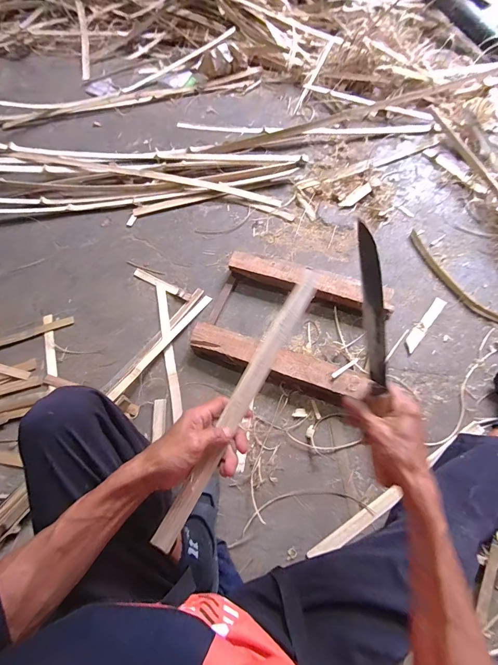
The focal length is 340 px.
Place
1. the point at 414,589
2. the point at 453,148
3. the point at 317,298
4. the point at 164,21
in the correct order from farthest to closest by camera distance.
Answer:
the point at 164,21
the point at 453,148
the point at 317,298
the point at 414,589

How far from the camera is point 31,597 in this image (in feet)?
0.988

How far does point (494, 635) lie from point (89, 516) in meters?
0.675

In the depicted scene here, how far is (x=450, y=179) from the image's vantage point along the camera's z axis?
0.967 metres

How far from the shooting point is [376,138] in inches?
41.52

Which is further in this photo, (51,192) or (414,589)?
(51,192)

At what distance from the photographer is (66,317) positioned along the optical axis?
840 mm

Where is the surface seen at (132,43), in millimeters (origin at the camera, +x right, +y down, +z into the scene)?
(-454, -1126, 1332)

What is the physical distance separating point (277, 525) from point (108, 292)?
0.661 m

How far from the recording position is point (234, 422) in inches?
15.57

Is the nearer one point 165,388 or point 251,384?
point 251,384

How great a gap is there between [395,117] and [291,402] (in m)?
0.987

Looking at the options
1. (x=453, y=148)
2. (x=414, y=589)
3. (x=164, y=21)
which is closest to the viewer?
(x=414, y=589)

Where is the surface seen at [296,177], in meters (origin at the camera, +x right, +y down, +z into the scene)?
(0.140, -0.457, 1.007)

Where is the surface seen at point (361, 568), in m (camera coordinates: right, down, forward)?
(0.154, 0.324, 0.467)

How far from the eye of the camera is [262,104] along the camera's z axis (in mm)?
1160

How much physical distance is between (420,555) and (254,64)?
1.494 metres

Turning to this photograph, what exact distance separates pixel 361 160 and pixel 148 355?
0.848 m

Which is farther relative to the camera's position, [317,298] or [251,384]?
[317,298]

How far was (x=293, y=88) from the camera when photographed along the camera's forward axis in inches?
46.68

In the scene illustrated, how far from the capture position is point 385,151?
104.2cm

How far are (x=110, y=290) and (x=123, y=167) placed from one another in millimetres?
442

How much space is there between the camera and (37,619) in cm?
30.7
